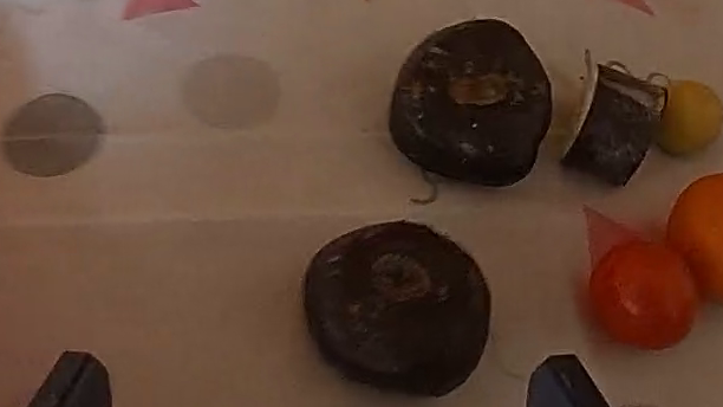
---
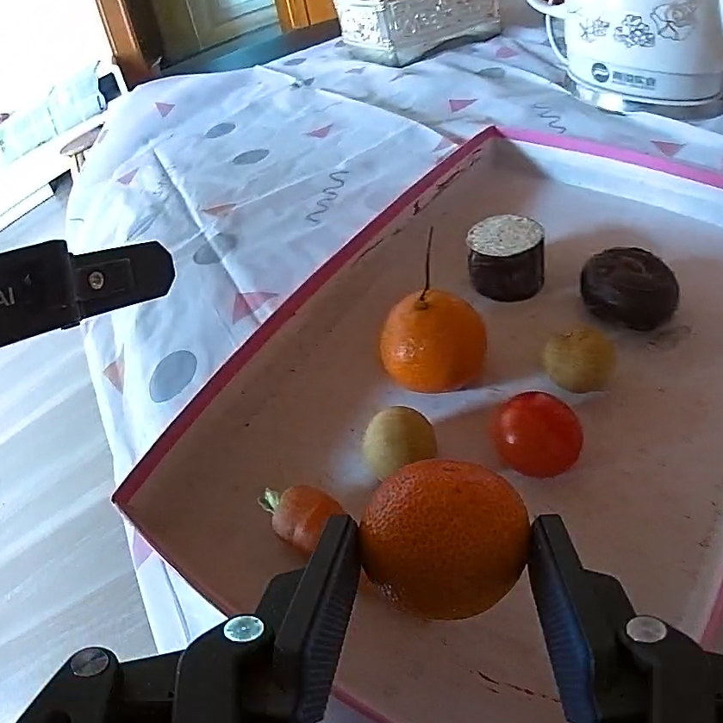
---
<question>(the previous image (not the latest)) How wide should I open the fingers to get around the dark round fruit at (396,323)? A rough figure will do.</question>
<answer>I'd put it at 4 cm.</answer>
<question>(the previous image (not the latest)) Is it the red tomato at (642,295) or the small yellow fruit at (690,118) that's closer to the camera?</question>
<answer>Pretty sure it's the red tomato.</answer>
